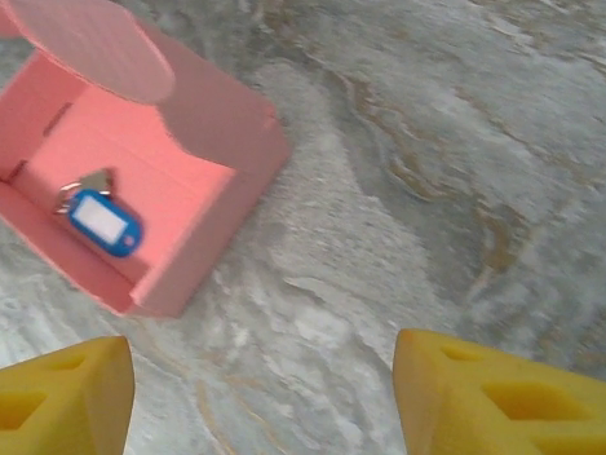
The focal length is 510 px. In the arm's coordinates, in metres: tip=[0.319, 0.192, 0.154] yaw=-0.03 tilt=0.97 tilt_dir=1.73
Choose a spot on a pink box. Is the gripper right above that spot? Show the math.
Pink box: at (185, 133)
Going straight down, the gripper lands at: (350, 401)
Error right in the picture ≈ -0.032 m
Error up in the picture ≈ 0.072 m
Picture right, in the arm's axes = (cos(yaw), sin(yaw)) = (cos(-0.03), sin(-0.03)) = (1.000, -0.030)
Picture up, in the arm's axes = (-sin(yaw), cos(yaw)) = (0.030, 1.000)
Move = error right · picture right + error up · picture up = -0.032 · (1.000, -0.030) + 0.072 · (0.030, 1.000) = (-0.030, 0.073) m
Target = tip + move = (0.319, 0.192) + (-0.030, 0.073) = (0.289, 0.265) m
Length of the move = √((-0.030)² + 0.073²) = 0.079 m
Lined up (within 0.02 m)? 0.079 ≥ 0.02, so no
